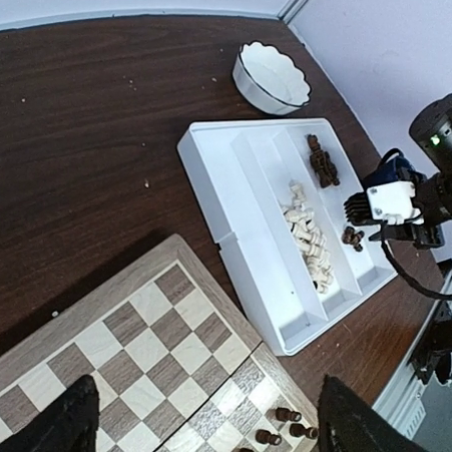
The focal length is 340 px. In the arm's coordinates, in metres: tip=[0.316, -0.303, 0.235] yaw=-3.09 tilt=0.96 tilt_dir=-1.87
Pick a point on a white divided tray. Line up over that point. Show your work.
White divided tray: pixel (241, 163)
Spot straight below the gripper: (105, 377)
Offset right in the image: about 0.147 m
Offset up in the image: about 0.266 m
Image right, in the arm's axes = (cos(yaw), sin(yaw)) = (cos(-3.09), sin(-3.09)) = (-0.999, -0.052)
Image up, in the arm's axes = (-sin(yaw), cos(yaw)) = (0.052, -0.999)
Move = offset right * image right + offset up * image up = 0.147 * (-0.999, -0.052) + 0.266 * (0.052, -0.999) = (-0.133, -0.273) m
Goal = tip + move = (0.316, -0.303) + (-0.133, -0.273) = (0.183, -0.576) m
Distance to move = sqrt((-0.133)^2 + (-0.273)^2) = 0.304 m
Lined up already (within 0.02 m)? 0.304 >= 0.02, so no
